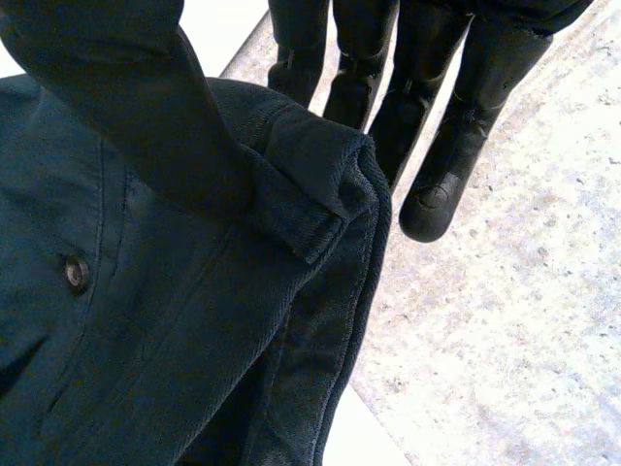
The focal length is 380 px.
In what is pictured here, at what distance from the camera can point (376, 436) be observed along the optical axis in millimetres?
652

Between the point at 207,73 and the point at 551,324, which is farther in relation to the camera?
the point at 207,73

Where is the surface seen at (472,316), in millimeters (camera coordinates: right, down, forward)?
(274, 145, 632)

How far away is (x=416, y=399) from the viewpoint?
659 millimetres

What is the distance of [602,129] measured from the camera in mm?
574

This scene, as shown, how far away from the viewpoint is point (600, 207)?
0.566 metres

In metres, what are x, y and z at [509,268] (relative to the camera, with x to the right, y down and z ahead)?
(0.327, 0.062, 0.613)

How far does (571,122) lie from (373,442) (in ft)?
1.987

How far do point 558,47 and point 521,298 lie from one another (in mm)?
410

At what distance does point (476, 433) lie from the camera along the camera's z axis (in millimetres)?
611

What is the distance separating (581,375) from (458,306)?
7.53 inches

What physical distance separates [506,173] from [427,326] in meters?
0.290

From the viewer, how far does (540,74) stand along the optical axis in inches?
24.39

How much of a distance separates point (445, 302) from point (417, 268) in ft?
0.243

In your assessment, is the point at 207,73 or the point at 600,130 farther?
the point at 207,73

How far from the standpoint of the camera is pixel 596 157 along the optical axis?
1.882 feet

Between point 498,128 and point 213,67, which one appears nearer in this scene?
point 498,128

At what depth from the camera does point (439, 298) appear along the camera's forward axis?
2.163 ft

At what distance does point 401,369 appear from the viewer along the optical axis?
0.677 metres

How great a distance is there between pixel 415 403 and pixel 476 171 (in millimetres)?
414

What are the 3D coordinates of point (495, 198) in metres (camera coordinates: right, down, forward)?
(0.313, -0.052, 0.633)
